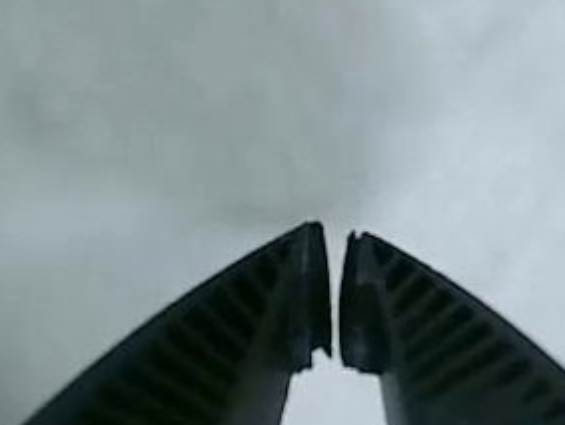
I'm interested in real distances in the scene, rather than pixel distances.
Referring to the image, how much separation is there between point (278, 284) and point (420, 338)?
0.071ft

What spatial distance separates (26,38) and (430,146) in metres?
0.058

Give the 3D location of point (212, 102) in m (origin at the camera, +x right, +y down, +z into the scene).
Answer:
(-0.010, -0.016, 0.129)

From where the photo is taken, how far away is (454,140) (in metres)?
0.129

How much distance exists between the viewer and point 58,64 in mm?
128

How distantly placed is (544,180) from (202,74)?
2.06 inches

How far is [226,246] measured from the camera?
5.43 inches

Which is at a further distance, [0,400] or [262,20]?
[0,400]

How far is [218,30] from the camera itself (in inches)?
4.90

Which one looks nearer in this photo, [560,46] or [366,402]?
[560,46]

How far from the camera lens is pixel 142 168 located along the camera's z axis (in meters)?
0.134

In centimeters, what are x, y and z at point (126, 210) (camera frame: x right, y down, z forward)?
(-2.3, 0.0, 13.7)

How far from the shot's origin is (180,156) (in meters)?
0.133

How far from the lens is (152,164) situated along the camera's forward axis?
5.25 inches

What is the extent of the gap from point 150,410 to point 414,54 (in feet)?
0.196

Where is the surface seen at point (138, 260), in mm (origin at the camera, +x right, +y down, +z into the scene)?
(-21, 7, 140)

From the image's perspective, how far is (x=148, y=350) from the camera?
4.10 inches

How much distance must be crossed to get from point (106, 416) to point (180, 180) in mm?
47

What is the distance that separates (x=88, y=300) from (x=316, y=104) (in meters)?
0.047

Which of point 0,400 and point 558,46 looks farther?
point 0,400

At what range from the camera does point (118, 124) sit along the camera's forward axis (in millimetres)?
131
